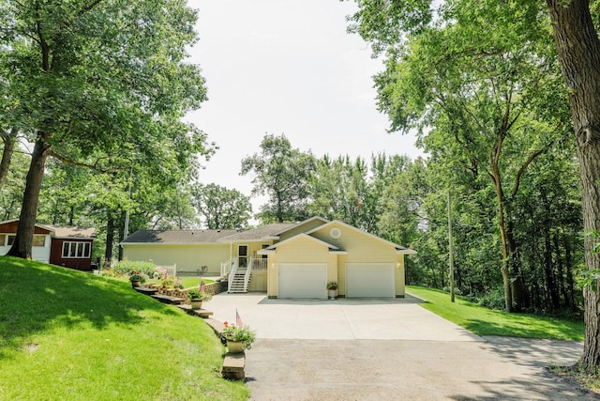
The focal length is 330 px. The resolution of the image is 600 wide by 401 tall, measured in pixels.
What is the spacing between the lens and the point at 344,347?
832 centimetres

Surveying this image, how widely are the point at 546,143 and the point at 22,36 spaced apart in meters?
20.1

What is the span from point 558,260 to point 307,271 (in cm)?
1369

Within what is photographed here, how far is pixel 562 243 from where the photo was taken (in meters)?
18.0

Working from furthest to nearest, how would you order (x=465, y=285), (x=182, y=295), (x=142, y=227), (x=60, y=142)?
(x=142, y=227) → (x=465, y=285) → (x=182, y=295) → (x=60, y=142)

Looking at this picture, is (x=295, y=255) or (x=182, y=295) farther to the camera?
(x=295, y=255)

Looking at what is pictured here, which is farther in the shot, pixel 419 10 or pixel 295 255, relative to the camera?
pixel 295 255

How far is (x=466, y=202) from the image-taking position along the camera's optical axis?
1920 centimetres

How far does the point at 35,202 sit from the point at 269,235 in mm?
13571

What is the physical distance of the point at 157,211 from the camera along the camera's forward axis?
3853 cm

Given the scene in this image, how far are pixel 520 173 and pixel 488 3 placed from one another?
10.8 metres

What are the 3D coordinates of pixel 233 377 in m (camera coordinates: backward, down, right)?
(-5.60, 3.02, -1.13)

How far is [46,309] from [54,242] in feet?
79.0

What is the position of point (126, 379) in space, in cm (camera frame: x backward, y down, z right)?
(-440, 239, -232)

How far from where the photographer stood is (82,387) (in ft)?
13.0

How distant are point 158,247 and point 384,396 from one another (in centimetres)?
2611

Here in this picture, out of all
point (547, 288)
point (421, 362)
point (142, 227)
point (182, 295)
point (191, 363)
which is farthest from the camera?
point (142, 227)

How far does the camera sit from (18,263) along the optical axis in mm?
9039

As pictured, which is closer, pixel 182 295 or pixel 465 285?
pixel 182 295

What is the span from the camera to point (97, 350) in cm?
492

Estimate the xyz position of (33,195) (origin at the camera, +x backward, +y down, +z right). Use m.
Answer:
(-11.00, -0.16, -8.92)

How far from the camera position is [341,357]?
24.5 ft

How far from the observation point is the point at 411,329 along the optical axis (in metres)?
10.7
